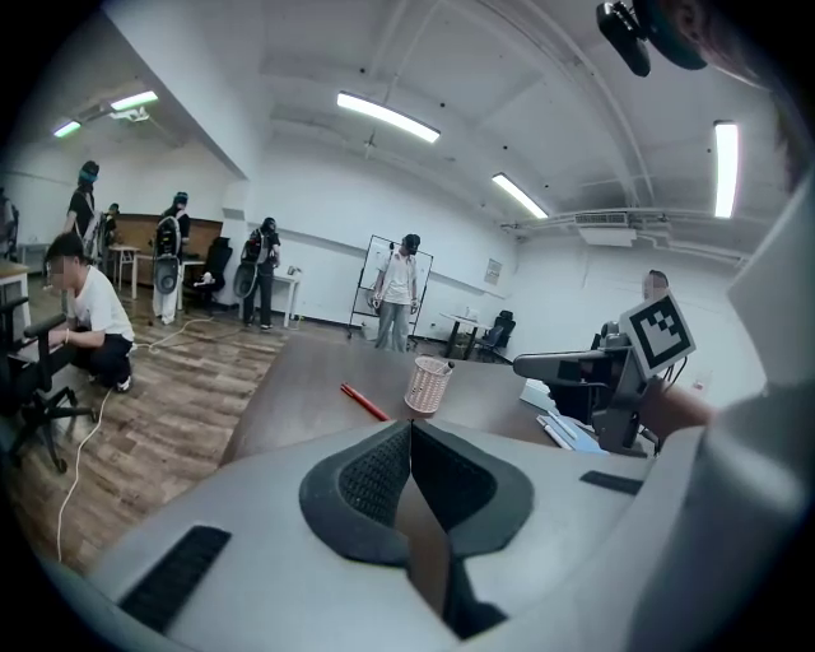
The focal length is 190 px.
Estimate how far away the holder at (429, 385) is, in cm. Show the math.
True size ≈ 7.7 cm
Opposite edges: (410, 380), (444, 390)
Size in pixels = sqrt((444 - 410)^2 + (390 - 380)^2) = 35 px
Depth = focal length * true size / size in pixels = 190 * 7.7 / 35 = 41.8 cm
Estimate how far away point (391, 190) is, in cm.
300.7
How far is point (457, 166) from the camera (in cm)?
265.8
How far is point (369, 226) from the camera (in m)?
3.072
